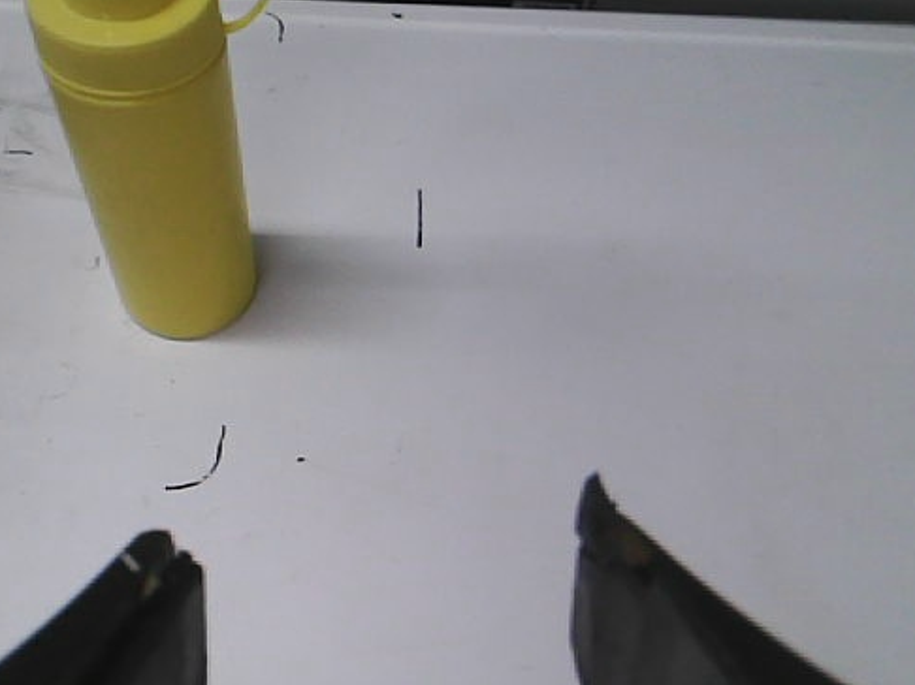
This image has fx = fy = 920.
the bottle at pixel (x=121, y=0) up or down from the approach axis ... up
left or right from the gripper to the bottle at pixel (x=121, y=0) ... left
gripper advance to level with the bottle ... 201 millimeters
